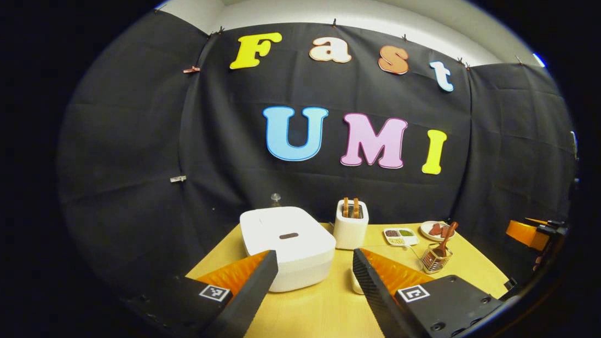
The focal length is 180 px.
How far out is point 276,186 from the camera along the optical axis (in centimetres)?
90.3

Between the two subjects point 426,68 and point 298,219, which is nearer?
point 298,219

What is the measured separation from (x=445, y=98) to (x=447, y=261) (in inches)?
38.03

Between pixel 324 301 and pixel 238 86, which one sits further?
pixel 238 86

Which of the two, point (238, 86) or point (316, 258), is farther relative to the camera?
point (238, 86)

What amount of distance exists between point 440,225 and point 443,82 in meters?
0.947

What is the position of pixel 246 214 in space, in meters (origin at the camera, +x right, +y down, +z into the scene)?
(-0.188, 0.173, 0.559)

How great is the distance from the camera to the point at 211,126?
2.816ft

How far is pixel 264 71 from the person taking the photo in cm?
81.6

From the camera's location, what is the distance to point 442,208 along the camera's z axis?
80.0 cm

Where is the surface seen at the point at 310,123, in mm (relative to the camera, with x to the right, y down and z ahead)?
(46, -258, 853)

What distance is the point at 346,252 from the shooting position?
1.985ft

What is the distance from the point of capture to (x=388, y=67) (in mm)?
724

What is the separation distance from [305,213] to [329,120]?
1.759 ft

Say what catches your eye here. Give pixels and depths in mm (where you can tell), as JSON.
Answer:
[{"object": "wooden spoon", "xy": [446, 238], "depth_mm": 388}, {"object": "white rice cooker", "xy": [287, 246], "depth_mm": 380}, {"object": "white toaster", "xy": [350, 224], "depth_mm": 581}, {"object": "wire chopstick holder", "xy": [433, 258]}]

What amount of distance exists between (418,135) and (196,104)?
4.163 feet

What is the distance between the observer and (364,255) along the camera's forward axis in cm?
11.9

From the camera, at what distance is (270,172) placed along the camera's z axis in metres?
0.901
